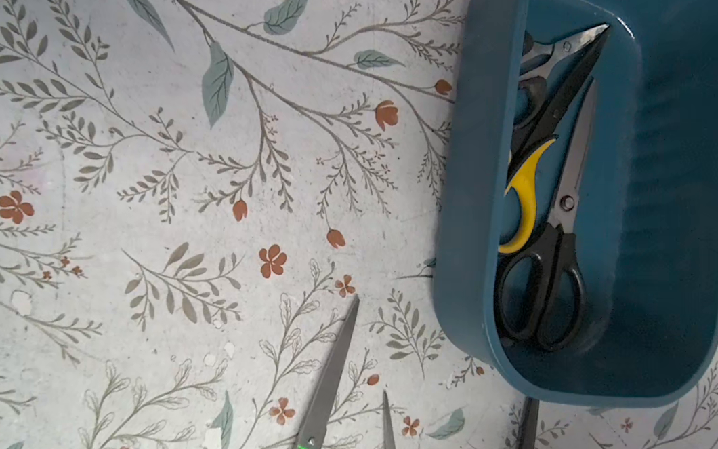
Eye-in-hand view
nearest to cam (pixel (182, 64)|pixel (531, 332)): pixel (182, 64)
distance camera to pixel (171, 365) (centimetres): 21
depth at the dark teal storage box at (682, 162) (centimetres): 31
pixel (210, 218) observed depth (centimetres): 22
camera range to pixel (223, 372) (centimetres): 22
